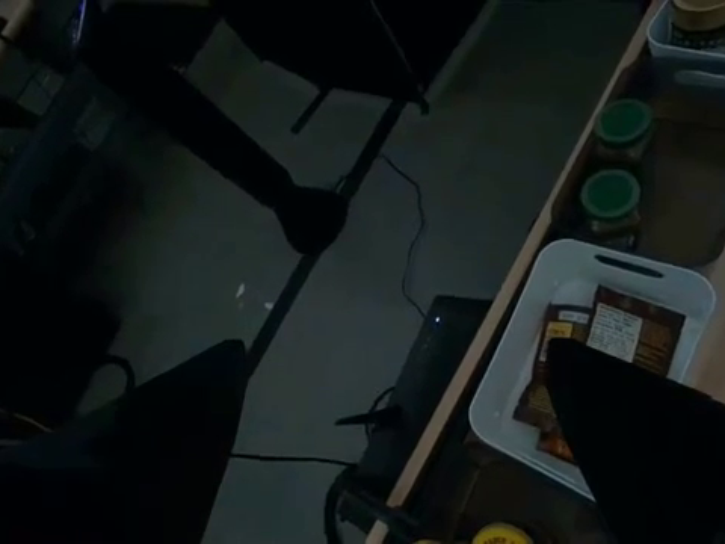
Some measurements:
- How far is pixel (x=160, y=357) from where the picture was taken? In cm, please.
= 208
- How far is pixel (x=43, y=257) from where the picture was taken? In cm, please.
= 235
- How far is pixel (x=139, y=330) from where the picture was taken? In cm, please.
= 220
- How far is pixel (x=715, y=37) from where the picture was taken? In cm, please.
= 45
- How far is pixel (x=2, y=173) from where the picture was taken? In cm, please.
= 212
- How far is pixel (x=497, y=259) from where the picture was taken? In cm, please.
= 152
